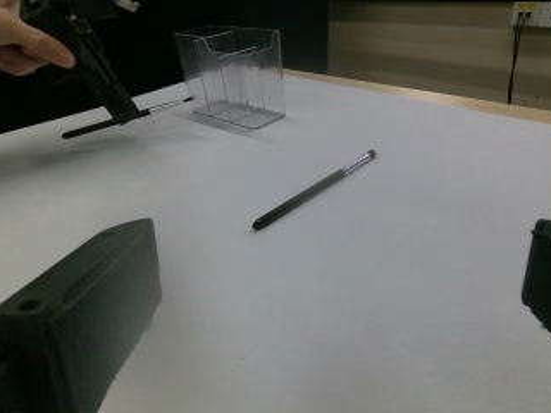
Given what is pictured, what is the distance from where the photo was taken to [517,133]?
1.198ft

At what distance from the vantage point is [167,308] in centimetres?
22.8

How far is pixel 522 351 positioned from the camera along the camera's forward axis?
0.17 meters

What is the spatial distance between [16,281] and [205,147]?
0.22m

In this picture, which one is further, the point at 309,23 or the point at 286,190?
the point at 309,23

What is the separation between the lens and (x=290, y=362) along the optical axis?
187mm

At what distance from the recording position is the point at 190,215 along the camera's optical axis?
308mm

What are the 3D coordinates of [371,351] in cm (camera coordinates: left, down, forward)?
(-4.8, 7.3, 18.5)

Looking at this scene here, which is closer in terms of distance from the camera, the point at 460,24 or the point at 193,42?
the point at 193,42

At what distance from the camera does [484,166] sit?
32.0cm

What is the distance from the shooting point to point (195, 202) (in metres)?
0.32

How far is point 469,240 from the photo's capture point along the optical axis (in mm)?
242

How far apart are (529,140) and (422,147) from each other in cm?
10.6

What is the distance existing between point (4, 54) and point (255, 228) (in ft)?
1.01

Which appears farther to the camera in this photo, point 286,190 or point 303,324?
point 286,190

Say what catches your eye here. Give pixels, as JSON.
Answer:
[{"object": "clear box", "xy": [235, 73]}]

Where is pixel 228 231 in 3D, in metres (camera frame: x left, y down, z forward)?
(0.035, 0.019, 0.284)

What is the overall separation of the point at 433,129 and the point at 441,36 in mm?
1245
